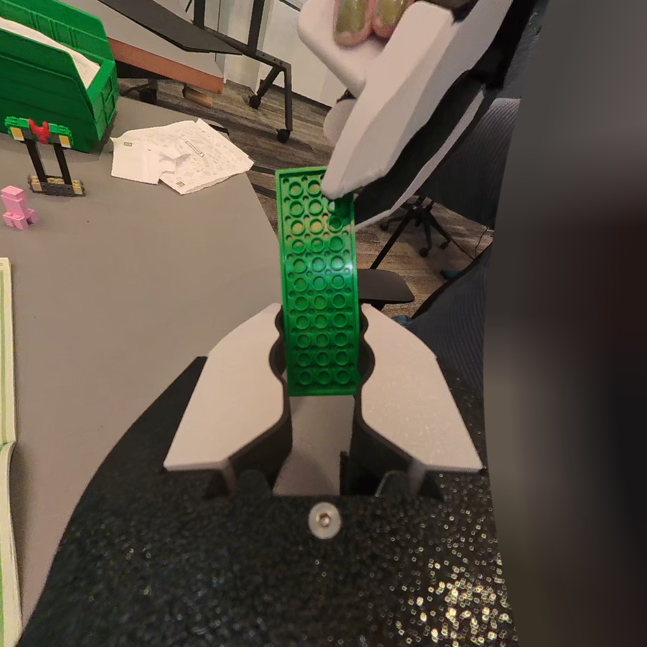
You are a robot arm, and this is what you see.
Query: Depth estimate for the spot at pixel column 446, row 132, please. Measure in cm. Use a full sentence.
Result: The camera sees the spot at pixel column 446, row 132 at a depth of 12.4 cm.
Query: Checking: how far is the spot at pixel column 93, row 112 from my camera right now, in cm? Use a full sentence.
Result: In camera coordinates, the spot at pixel column 93, row 112 has a depth of 40.1 cm.
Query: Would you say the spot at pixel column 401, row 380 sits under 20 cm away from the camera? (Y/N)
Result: Y
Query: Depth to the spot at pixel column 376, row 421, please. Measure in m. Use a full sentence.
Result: Seen from the camera, the spot at pixel column 376, row 421 lies at a depth of 0.072 m.
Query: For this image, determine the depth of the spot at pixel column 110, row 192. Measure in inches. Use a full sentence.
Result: Looking through the camera, the spot at pixel column 110, row 192 is about 16.2 in away.
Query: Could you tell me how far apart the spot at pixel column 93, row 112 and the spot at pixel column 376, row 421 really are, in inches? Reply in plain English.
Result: Straight-line distance, the spot at pixel column 93, row 112 to the spot at pixel column 376, row 421: 22.7 in.
